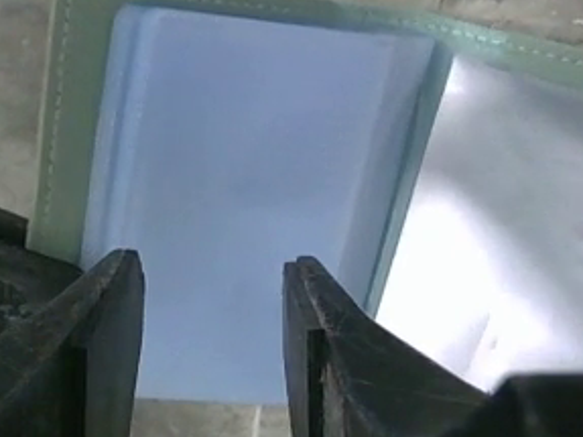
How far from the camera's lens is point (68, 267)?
0.559 feet

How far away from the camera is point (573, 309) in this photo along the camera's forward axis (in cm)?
17.3

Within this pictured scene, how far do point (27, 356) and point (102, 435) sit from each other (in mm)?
22

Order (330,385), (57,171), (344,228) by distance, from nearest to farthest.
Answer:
(330,385) < (57,171) < (344,228)

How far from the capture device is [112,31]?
0.149m

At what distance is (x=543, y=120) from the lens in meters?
0.168

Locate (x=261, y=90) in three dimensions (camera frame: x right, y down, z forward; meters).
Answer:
(-0.006, -0.026, 0.161)

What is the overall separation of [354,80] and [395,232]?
0.135ft

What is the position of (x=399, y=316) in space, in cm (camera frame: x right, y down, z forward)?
(2.5, 2.3, 19.2)

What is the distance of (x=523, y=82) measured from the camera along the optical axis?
0.171m

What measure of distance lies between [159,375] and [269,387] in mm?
28

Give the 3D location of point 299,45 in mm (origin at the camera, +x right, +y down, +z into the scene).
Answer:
(2, -34, 157)

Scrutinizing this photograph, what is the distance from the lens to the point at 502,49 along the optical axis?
0.175 meters

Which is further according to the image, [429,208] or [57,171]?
[429,208]

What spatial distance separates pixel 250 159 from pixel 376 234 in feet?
0.123

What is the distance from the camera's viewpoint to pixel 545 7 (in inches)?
6.66

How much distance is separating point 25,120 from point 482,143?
0.139 meters

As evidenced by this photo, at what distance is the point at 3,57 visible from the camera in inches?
9.30

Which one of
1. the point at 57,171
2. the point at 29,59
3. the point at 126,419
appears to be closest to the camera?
the point at 126,419

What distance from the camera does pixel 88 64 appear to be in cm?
15.1

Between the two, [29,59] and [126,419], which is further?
[29,59]

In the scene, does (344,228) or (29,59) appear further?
(29,59)
